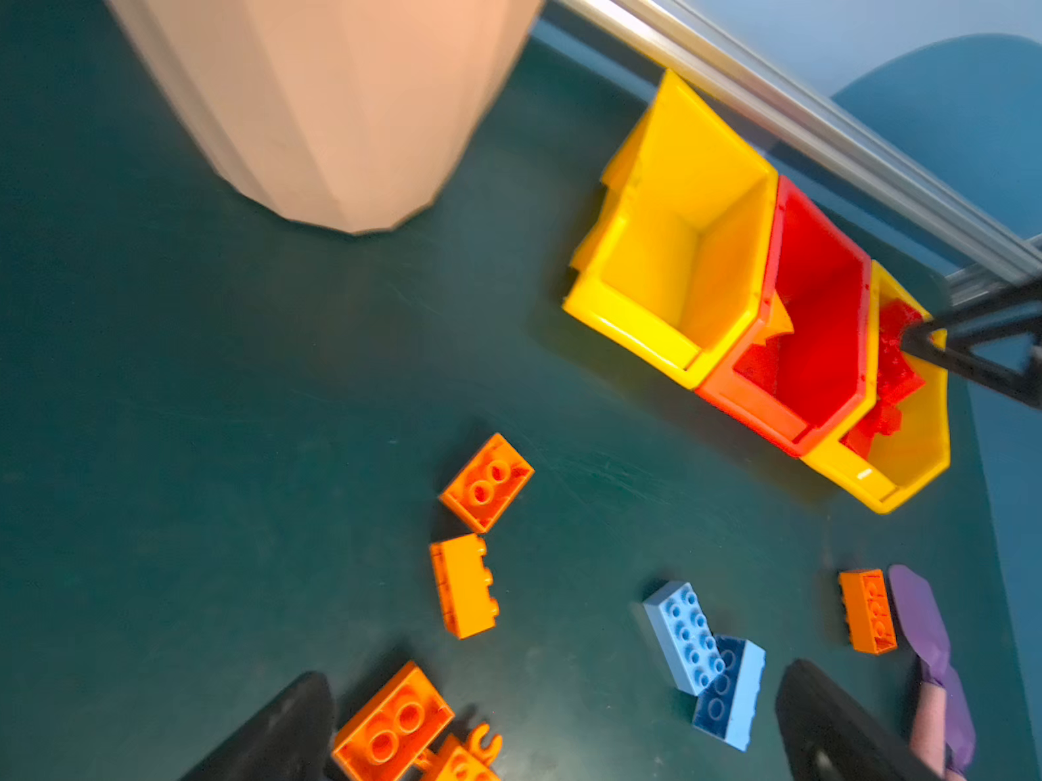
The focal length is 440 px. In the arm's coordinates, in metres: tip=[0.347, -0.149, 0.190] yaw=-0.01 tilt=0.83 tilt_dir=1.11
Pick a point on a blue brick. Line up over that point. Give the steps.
Blue brick: at (674, 611)
Going straight down, the gripper lands at: (405, 612)
Offset right in the image ≈ 0.176 m
Offset up in the image ≈ -0.006 m
Image right, in the arm's axes = (cos(yaw), sin(yaw)) = (cos(-0.01), sin(-0.01)) = (1.000, -0.010)
Image up, in the arm's axes = (-sin(yaw), cos(yaw)) = (0.010, 1.000)
Move = offset right × image right + offset up × image up = 0.176 × (1.000, -0.010) + (-0.006) × (0.010, 1.000) = (0.176, -0.008) m
Target = tip + move = (0.347, -0.149) + (0.176, -0.008) = (0.523, -0.157) m
Distance to move = √(0.176² + (-0.008)²) = 0.176 m
Already lined up (within 0.02 m)? 0.176 ≥ 0.02, so no
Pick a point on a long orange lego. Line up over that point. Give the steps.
Long orange lego: at (486, 485)
Going straight down, the gripper lands at: (405, 612)
Offset right in the image ≈ 0.037 m
Offset up in the image ≈ 0.066 m
Image right, in the arm's axes = (cos(yaw), sin(yaw)) = (cos(-0.01), sin(-0.01)) = (1.000, -0.010)
Image up, in the arm's axes = (-sin(yaw), cos(yaw)) = (0.010, 1.000)
Move = offset right × image right + offset up × image up = 0.037 × (1.000, -0.010) + 0.066 × (0.010, 1.000) = (0.038, 0.066) m
Target = tip + move = (0.347, -0.149) + (0.038, 0.066) = (0.385, -0.083) m
Distance to move = √(0.038² + 0.066²) = 0.076 m
Already lined up (within 0.02 m)? 0.076 ≥ 0.02, so no
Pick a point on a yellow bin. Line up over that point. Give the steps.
Yellow bin: at (674, 250)
Going straight down, the gripper lands at: (405, 612)
Offset right in the image ≈ 0.207 m
Offset up in the image ≈ 0.275 m
Image right, in the arm's axes = (cos(yaw), sin(yaw)) = (cos(-0.01), sin(-0.01)) = (1.000, -0.010)
Image up, in the arm's axes = (-sin(yaw), cos(yaw)) = (0.010, 1.000)
Move = offset right × image right + offset up × image up = 0.207 × (1.000, -0.010) + 0.275 × (0.010, 1.000) = (0.210, 0.273) m
Target = tip + move = (0.347, -0.149) + (0.210, 0.273) = (0.557, 0.124) m
Distance to move = √(0.210² + 0.273²) = 0.344 m
Already lined up (within 0.02 m)? 0.344 ≥ 0.02, so no
